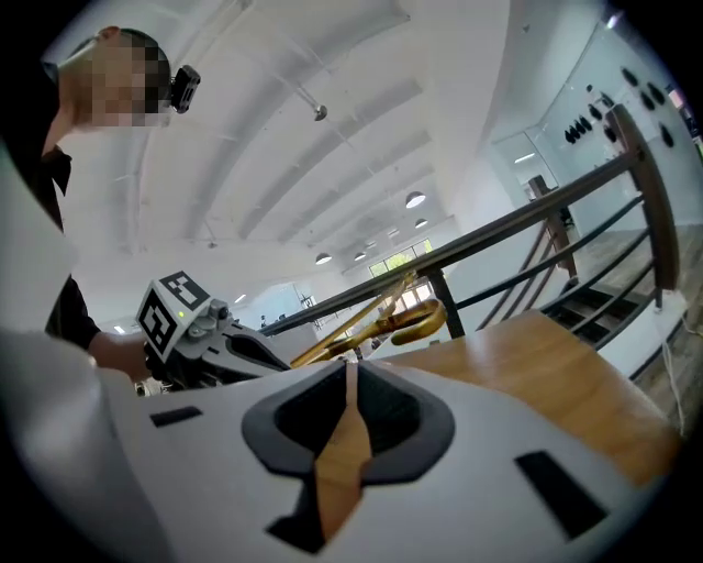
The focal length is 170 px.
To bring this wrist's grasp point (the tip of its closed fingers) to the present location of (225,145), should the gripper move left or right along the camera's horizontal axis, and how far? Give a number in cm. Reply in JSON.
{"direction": "left", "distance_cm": 189.0}

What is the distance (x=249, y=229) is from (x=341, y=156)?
294.3cm

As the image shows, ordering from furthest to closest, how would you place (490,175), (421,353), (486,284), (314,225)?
(314,225) → (490,175) → (486,284) → (421,353)

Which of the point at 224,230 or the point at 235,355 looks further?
the point at 224,230

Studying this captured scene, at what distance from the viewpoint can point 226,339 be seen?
0.175 meters

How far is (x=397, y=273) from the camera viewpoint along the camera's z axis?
66.7cm

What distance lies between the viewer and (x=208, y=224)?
9.541 ft

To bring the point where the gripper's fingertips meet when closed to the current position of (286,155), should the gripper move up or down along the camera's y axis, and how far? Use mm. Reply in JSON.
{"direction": "up", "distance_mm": 2331}

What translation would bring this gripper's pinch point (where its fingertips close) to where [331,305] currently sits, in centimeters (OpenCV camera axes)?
(-9.5, 9.5, 71.3)

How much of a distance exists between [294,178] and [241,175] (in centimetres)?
111.3

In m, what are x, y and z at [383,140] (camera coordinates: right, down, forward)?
(0.729, -3.042, 3.036)

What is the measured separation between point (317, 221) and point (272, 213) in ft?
5.005

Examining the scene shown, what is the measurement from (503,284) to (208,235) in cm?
491.1

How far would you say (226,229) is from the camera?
3.513 metres

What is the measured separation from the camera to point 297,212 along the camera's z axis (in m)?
4.389

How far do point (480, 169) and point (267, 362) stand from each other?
398.4 centimetres

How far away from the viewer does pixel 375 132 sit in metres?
2.756

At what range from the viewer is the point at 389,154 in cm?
352.6

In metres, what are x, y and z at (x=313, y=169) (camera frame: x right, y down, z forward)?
(-0.826, -2.324, 3.195)

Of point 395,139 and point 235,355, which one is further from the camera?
point 395,139

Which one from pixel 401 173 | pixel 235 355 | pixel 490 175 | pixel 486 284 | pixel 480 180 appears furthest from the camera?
pixel 401 173

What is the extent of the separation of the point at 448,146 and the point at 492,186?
4.465 ft

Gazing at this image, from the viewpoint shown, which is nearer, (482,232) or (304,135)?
(482,232)

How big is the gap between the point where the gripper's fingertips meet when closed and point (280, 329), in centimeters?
111.9

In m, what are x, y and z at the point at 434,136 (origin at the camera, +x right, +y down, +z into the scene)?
(1.992, -3.335, 2.992)

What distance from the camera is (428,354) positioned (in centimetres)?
45.3

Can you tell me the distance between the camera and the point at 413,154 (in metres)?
3.572
